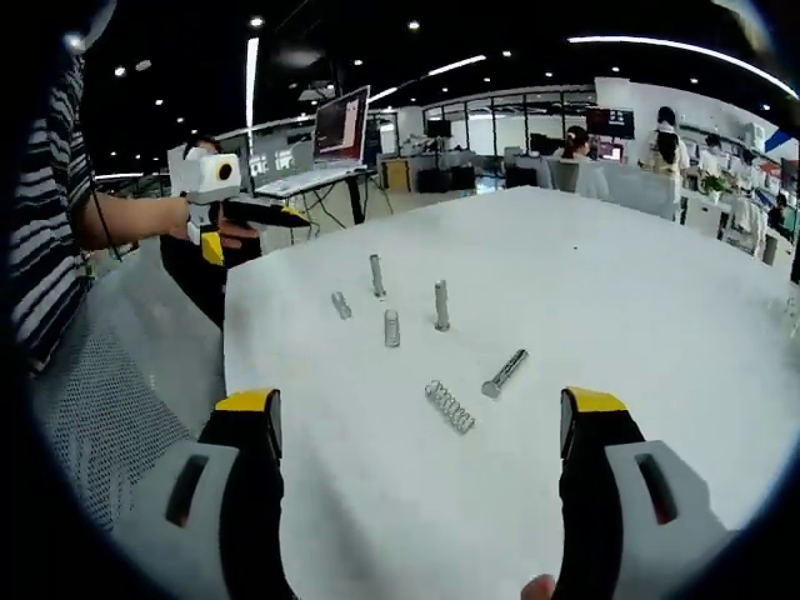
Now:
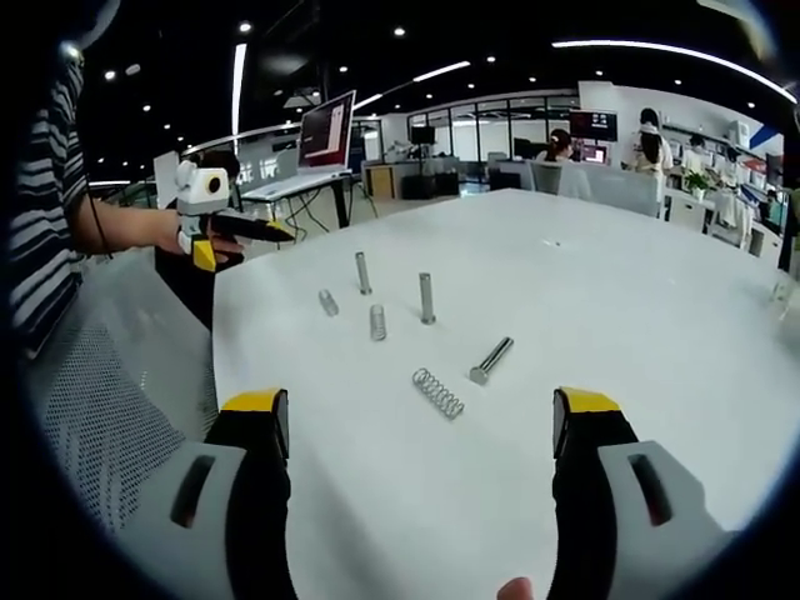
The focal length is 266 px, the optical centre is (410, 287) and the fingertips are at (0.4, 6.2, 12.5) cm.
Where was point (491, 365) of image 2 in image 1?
[504, 378]
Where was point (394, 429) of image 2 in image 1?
[405, 440]
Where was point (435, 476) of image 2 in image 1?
[447, 490]
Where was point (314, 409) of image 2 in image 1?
[323, 416]
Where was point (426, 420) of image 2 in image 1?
[438, 434]
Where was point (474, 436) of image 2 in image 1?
[484, 453]
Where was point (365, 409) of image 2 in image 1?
[376, 417]
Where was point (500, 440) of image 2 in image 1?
[513, 454]
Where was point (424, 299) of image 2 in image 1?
[439, 306]
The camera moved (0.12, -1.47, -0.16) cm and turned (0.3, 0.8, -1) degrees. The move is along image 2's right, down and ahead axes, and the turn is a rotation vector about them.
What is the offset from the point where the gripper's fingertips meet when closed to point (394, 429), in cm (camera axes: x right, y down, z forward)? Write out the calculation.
Match in image 1: (405, 440)
Lens distortion: too large to triangulate
Depth by eye ≈ 18.4 cm
Right of the camera ≈ -1.3 cm
Down from the camera ≈ 11.0 cm
Offset = (right, down, depth) − fingertips = (-1.3, 11.0, 18.4) − (0.4, 6.2, 12.5) = (-1.7, 4.8, 5.9) cm
Would closing now pinch that exact spot? no
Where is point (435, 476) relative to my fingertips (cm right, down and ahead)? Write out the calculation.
Match in image 1: (447, 490)
Lens distortion: too large to triangulate
Depth by eye ≈ 14.5 cm
Right of the camera ≈ 1.7 cm
Down from the camera ≈ 12.8 cm
Offset = (right, down, depth) − fingertips = (1.7, 12.8, 14.5) − (0.4, 6.2, 12.5) = (1.3, 6.6, 2.0) cm
Would closing now pinch that exact spot? no
